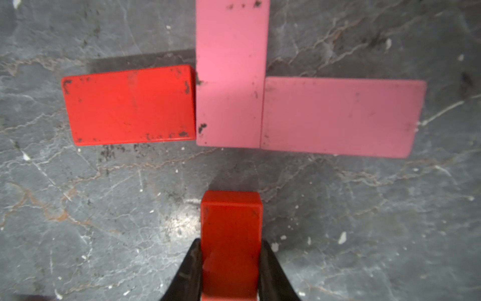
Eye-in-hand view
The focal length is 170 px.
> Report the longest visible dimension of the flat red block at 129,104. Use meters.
Physically, the flat red block at 129,104 is about 0.062m in length.
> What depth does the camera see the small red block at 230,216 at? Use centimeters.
Along the camera's viewing axis, the small red block at 230,216 is 8.1cm out.
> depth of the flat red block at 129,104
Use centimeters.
From where the picture was taken, the flat red block at 129,104 is about 7.6cm away.
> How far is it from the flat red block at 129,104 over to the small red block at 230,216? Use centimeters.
The actual distance between the flat red block at 129,104 and the small red block at 230,216 is close to 6.7cm.
